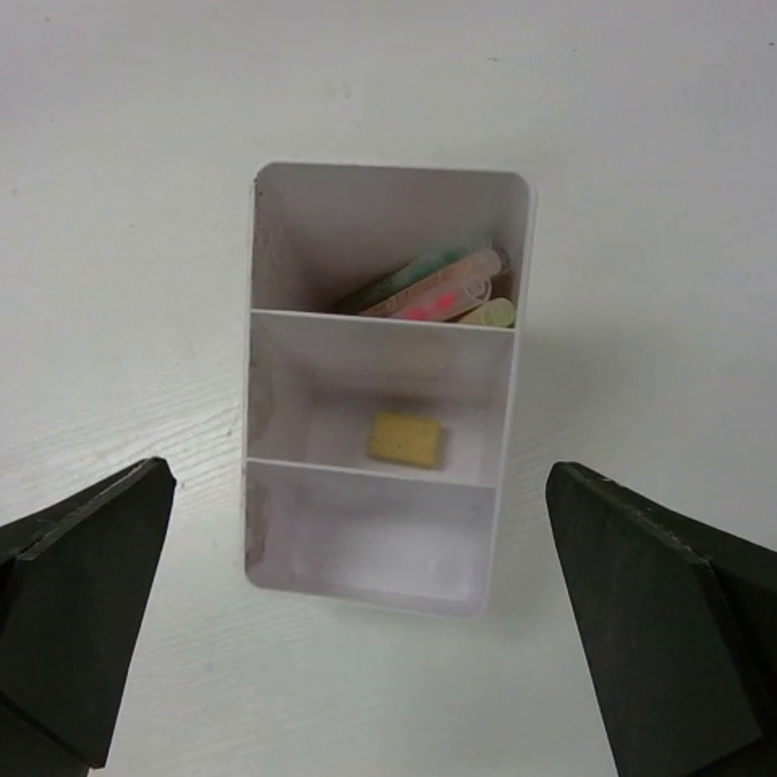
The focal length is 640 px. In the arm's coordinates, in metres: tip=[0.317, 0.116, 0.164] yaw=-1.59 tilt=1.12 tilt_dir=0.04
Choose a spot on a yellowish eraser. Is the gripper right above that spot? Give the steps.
Yellowish eraser: pixel (402, 437)
Where the gripper would land: (397, 516)
Error right in the picture ≈ 0.003 m
Error up in the picture ≈ 0.036 m
Picture right, in the arm's axes = (cos(yaw), sin(yaw)) = (cos(-1.59), sin(-1.59)) = (-0.019, -1.000)
Picture up, in the arm's axes = (-sin(yaw), cos(yaw)) = (1.000, -0.019)
Move = error right * picture right + error up * picture up = 0.003 * (-0.019, -1.000) + 0.036 * (1.000, -0.019) = (0.036, -0.004) m
Goal = tip + move = (0.317, 0.116) + (0.036, -0.004) = (0.353, 0.112) m
Distance to move = sqrt(0.036^2 + (-0.004)^2) = 0.036 m
Lined up (within 0.02 m)? 0.036 >= 0.02, so no
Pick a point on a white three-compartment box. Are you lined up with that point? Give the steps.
White three-compartment box: pixel (345, 525)
Where the gripper would land: (397, 516)
Error right in the picture ≈ -0.025 m
Error up in the picture ≈ -0.003 m
Picture right, in the arm's axes = (cos(yaw), sin(yaw)) = (cos(-1.59), sin(-1.59)) = (-0.019, -1.000)
Picture up, in the arm's axes = (-sin(yaw), cos(yaw)) = (1.000, -0.019)
Move = error right * picture right + error up * picture up = -0.025 * (-0.019, -1.000) + (-0.003) * (1.000, -0.019) = (-0.003, 0.025) m
Goal = tip + move = (0.317, 0.116) + (-0.003, 0.025) = (0.314, 0.141) m
Distance to move = sqrt((-0.003)^2 + 0.025^2) = 0.025 m
Lined up (within 0.02 m)? 0.025 >= 0.02, so no
